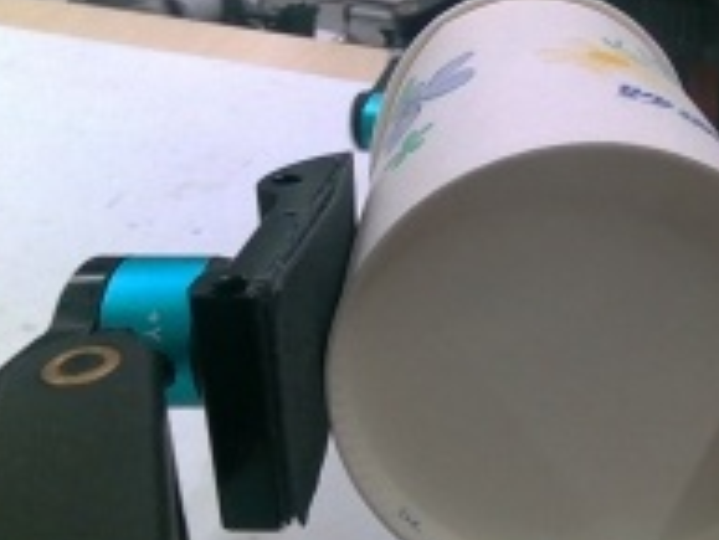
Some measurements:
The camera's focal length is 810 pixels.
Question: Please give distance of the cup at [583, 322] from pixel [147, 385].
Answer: They're about 0.04 m apart.

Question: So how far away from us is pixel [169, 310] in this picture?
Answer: 0.09 m.

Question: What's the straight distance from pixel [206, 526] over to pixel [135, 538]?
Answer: About 0.19 m, straight-line.

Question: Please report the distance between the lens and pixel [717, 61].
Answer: It's about 0.19 m away.

